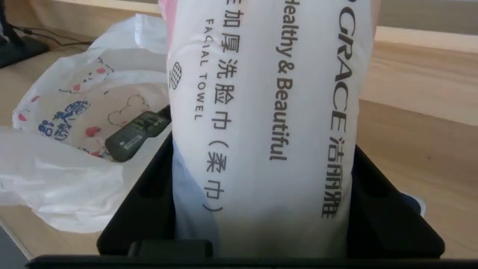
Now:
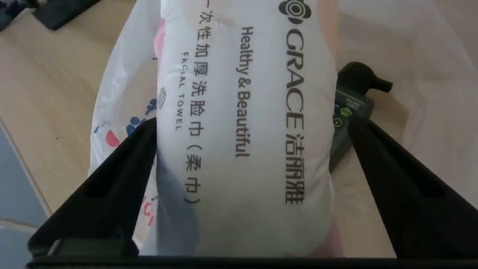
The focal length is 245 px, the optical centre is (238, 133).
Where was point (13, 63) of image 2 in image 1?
out of view
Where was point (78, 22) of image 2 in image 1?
[22, 65]
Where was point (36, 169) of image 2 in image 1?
out of view
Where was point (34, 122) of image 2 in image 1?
out of view
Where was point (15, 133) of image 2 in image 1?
out of view
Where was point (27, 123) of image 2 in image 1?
out of view
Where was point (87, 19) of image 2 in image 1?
[29, 64]
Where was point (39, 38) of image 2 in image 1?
out of view
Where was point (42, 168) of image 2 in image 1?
out of view
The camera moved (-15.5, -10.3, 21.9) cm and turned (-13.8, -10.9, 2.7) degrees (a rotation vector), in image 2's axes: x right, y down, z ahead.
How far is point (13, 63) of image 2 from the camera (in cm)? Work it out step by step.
Match in image 1: out of view, so can't triangulate
Estimated depth ≈ 49.5 cm
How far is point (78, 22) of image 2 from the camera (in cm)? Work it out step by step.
Match in image 1: (22, 65)
Lens distortion: small
Without the rotation = (22, 65) rotated by (13.8, 10.9, -2.7) degrees = (75, 20)
Disparity in x = 75 - 78 = -3 px, too small to triangulate
Estimated depth ≈ 54.5 cm
